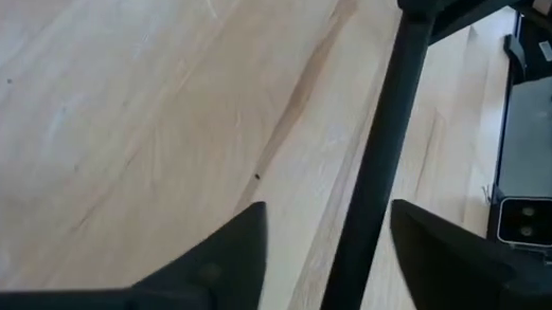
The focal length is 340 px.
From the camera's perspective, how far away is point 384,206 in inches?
3.47

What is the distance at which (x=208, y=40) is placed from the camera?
154 mm

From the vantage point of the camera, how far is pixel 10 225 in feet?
0.353

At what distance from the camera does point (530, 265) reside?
6.1cm

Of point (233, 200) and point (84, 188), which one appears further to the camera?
point (233, 200)

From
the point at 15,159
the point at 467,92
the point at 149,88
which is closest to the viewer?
the point at 15,159

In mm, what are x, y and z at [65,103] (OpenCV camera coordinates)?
(-71, -18, 119)

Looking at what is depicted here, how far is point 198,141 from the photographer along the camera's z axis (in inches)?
5.73

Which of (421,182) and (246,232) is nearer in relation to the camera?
(246,232)

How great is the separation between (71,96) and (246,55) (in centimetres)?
7.6

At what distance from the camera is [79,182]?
0.391ft

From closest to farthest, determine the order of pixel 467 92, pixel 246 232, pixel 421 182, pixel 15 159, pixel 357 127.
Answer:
pixel 246 232 < pixel 15 159 < pixel 357 127 < pixel 421 182 < pixel 467 92

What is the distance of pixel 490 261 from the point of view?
0.062 m

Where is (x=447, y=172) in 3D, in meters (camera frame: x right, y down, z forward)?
(0.136, 0.014, 0.263)

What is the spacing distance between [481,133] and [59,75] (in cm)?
32.5

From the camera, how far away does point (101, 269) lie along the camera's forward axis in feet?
0.394

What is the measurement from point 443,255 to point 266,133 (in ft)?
0.351

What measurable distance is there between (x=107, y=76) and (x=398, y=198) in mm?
180

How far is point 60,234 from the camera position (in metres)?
0.114

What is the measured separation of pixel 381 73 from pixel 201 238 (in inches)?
6.28

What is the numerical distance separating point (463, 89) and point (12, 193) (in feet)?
1.048

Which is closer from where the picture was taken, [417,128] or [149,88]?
[149,88]

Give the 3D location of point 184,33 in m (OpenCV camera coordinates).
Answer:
(-0.039, -0.052, 0.148)
